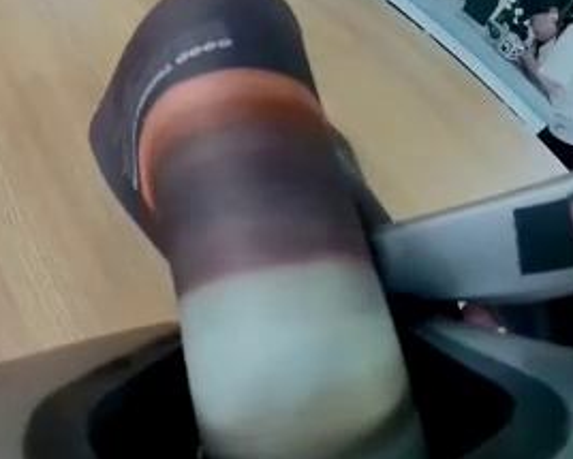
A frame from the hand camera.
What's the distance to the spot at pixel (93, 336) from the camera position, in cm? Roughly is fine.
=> I'd say 10 centimetres.
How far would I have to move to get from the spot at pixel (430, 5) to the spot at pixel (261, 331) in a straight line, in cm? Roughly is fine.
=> 141 centimetres
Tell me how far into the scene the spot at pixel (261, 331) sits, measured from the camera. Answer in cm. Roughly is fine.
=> Depth: 8 centimetres.
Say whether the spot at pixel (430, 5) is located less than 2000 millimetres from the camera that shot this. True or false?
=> True.
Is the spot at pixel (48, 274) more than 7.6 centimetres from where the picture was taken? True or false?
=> True.
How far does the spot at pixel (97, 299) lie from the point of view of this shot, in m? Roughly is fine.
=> Somewhere near 0.10 metres.
